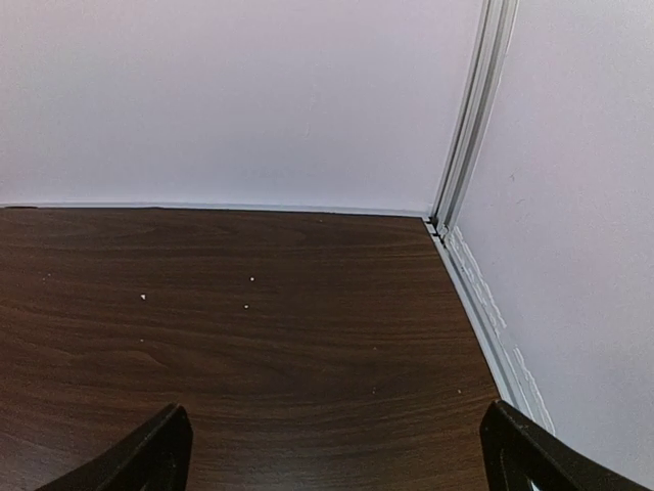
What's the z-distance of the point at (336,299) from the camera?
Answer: About 338 millimeters
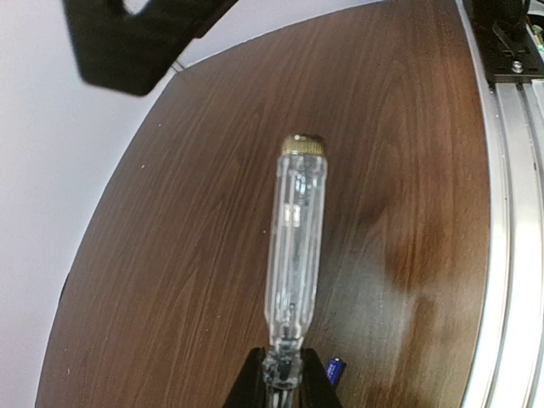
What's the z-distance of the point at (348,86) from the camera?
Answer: About 310 millimeters
